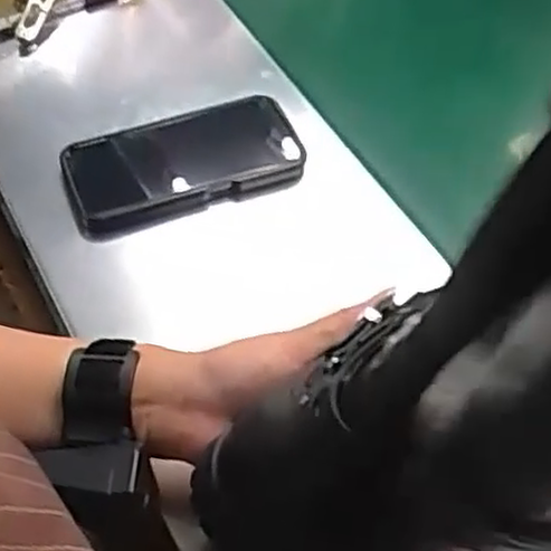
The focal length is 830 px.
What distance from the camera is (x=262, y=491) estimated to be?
1.195 feet

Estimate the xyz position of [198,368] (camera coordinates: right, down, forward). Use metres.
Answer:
(-0.039, 0.047, 0.414)

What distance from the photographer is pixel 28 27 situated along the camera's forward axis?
68.9 cm

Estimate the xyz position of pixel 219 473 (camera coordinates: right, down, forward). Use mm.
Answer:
(-26, 91, 372)

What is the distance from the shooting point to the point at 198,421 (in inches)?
16.08

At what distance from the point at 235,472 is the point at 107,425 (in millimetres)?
74

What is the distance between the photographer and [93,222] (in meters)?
0.563

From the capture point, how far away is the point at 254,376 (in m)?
0.399

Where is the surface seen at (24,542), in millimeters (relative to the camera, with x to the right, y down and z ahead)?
(-82, 87, 258)

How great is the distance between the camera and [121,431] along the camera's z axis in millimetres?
399

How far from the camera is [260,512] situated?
1.214ft

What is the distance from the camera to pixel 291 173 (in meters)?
0.599

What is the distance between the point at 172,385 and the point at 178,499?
101 millimetres

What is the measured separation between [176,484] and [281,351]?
0.397 ft

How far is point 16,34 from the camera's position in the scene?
26.86 inches
